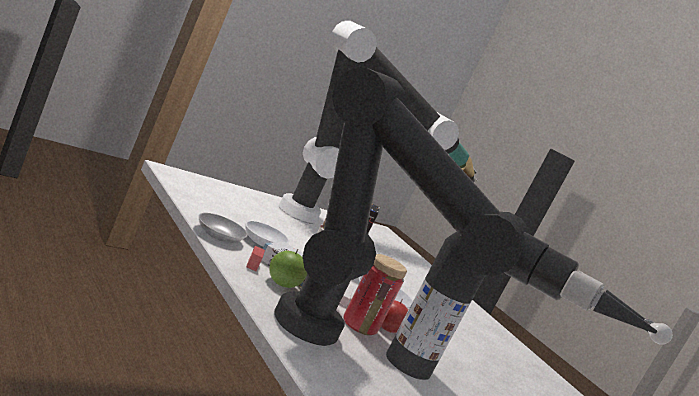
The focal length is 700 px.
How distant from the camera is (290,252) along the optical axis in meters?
1.316

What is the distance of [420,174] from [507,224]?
0.504ft

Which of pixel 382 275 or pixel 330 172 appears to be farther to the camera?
pixel 330 172

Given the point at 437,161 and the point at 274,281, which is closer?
the point at 437,161

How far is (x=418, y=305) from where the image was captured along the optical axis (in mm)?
1200

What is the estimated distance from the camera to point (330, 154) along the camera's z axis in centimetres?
174.4

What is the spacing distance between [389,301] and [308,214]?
0.555 m

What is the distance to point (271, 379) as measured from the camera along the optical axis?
2310mm

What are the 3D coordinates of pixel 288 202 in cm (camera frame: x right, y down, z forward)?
(-15.3, 1.1, 177.6)

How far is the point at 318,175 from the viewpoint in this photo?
5.810ft

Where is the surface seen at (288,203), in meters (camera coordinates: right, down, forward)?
(-0.153, 0.014, 1.776)

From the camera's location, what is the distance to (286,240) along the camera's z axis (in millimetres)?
1512

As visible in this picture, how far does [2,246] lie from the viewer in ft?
7.637

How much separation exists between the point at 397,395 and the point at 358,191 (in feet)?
1.077

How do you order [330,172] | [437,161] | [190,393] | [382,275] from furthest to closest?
1. [190,393]
2. [330,172]
3. [382,275]
4. [437,161]

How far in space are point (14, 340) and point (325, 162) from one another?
97.1cm

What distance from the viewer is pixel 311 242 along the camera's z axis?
1.137 m

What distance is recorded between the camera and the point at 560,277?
1.012 meters

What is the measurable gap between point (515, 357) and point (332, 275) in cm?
61.7

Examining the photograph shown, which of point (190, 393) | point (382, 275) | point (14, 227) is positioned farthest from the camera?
point (14, 227)

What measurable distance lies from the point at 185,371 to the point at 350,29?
3.752 ft

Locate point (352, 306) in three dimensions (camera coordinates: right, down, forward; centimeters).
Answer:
(0.5, 19.7, 128.2)

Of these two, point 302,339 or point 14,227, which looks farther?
point 14,227
